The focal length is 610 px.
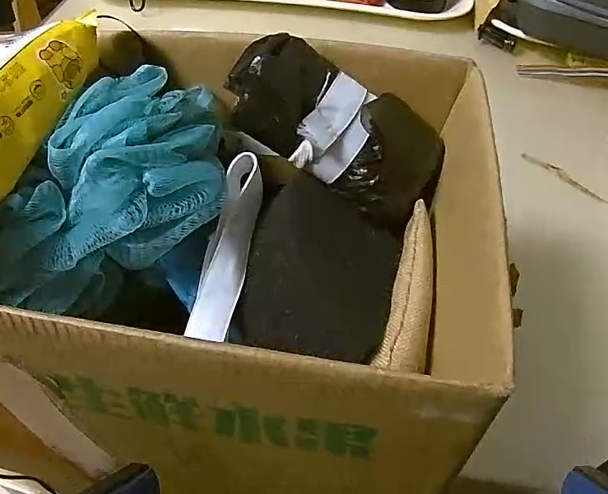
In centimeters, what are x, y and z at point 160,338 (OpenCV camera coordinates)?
(-3.6, 2.2, 14.8)

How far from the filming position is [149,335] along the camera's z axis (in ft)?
0.49

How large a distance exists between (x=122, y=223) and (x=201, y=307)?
0.156 feet

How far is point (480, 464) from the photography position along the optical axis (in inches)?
12.44

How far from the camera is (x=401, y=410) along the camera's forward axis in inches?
6.19

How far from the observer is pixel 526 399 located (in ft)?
1.11

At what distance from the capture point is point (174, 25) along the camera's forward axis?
0.59 meters

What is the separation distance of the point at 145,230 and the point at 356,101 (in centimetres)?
10.0

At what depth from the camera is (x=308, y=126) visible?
0.25 meters

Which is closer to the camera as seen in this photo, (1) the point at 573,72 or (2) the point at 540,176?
(2) the point at 540,176

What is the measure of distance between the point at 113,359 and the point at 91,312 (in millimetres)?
70

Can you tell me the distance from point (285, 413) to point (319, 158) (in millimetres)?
126

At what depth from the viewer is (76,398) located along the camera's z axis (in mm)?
182

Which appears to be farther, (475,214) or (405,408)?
(475,214)

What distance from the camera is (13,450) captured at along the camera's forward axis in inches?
9.61

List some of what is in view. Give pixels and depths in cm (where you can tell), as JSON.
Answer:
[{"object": "teal mesh sponge", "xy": [126, 179]}, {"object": "cardboard box", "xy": [241, 417], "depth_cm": 17.2}, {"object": "white strap", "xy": [229, 253], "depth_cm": 24.1}]

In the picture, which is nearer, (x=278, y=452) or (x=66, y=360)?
(x=66, y=360)

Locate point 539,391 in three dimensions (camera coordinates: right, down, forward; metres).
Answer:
(0.140, 0.085, 0.342)
